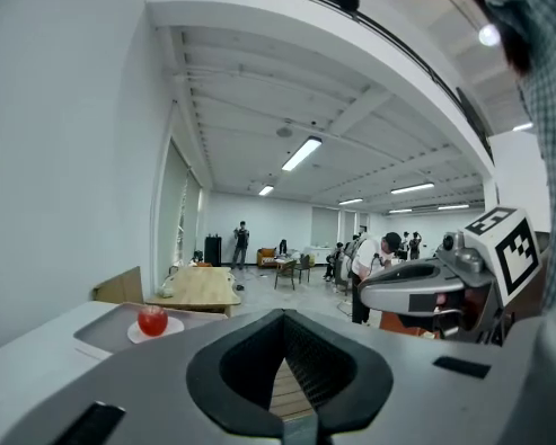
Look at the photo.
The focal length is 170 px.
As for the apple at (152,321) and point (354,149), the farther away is point (354,149).
